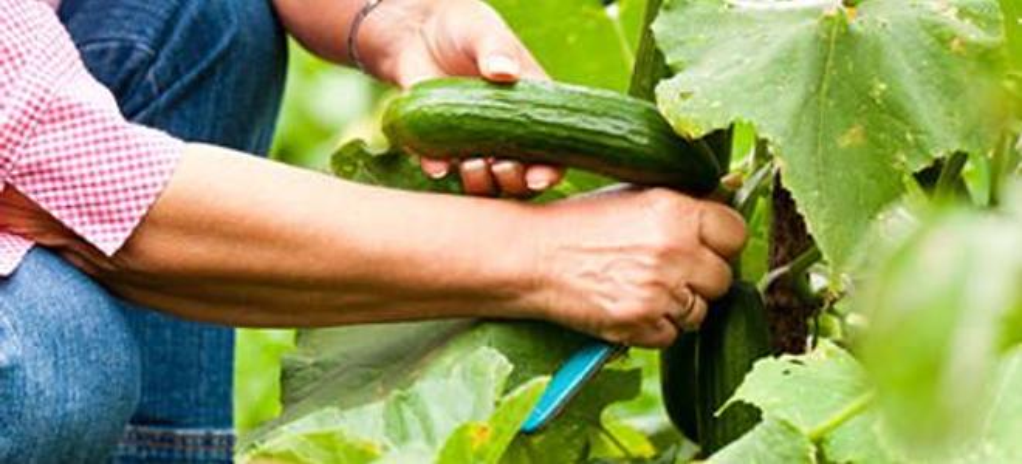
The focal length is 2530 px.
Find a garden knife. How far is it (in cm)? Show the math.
Position in the image: (570, 381)
Edges: (522, 432), (607, 344)
Size in pixels = √((607 - 522)² + (432 - 344)²) = 122 px
Actual size ≈ 6.0 cm
Distance from the camera = focal length × actual size / size in pixels = 2530 × 6.0 / 122 = 124.4 cm
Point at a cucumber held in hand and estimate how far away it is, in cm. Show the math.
Position in the image: (548, 130)
Edges: (390, 105), (716, 161)
Size in pixels = √((716 - 390)² + (161 - 105)²) = 331 px
Actual size ≈ 16.0 cm
Distance from the camera = focal length × actual size / size in pixels = 2530 × 16.0 / 331 = 122.3 cm
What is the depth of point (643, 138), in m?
1.22
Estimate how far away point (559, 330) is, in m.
1.27
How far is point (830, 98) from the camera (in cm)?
114.4
